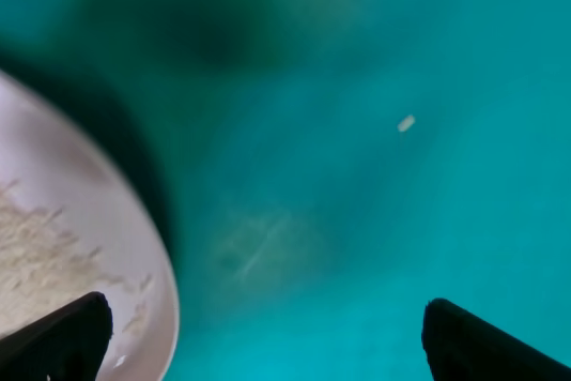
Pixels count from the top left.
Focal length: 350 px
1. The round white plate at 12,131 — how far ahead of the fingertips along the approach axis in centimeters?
3.1 centimetres.
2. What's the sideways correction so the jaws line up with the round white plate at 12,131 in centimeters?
7.7 centimetres left.
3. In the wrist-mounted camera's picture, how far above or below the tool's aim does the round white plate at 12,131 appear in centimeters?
4.2 centimetres up.
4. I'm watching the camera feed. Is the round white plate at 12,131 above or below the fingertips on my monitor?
Above.
